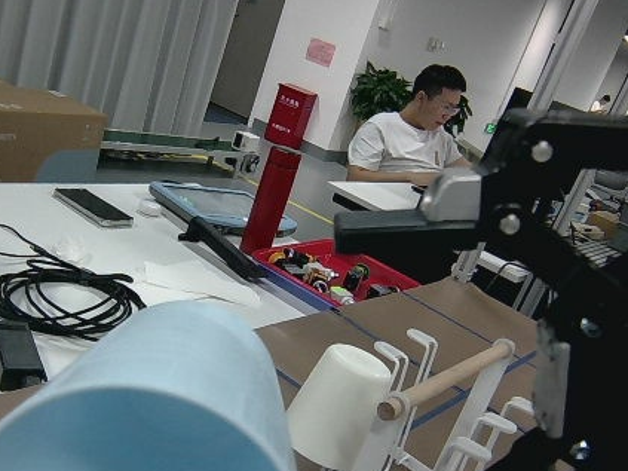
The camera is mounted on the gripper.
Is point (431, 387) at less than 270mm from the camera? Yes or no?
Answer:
No.
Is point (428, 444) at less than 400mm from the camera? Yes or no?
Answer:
No.
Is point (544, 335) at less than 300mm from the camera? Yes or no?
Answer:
Yes.
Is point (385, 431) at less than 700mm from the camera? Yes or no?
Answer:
Yes.
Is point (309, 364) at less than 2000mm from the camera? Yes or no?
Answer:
Yes.
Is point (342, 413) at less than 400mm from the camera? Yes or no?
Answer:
No.
